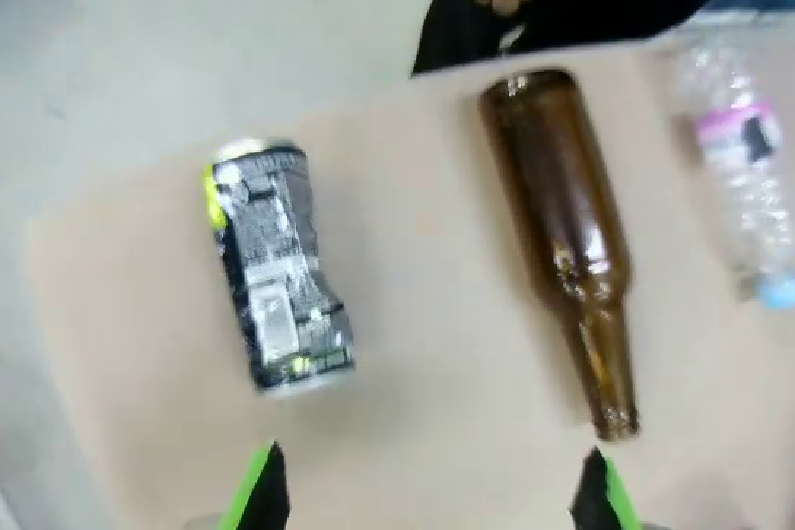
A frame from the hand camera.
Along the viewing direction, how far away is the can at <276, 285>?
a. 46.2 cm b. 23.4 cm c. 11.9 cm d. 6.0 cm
b
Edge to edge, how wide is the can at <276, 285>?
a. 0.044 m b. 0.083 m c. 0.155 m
a
